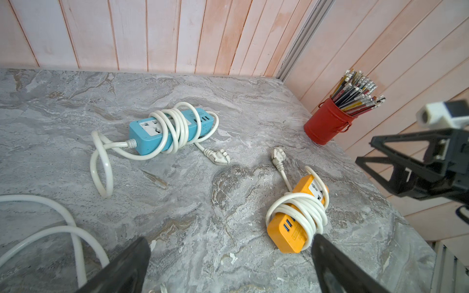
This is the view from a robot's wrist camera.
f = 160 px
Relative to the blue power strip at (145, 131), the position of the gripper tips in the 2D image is lower.
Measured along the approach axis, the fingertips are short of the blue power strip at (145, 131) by 0.172 meters.
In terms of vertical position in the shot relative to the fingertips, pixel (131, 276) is further down.
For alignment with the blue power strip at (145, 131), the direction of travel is left.
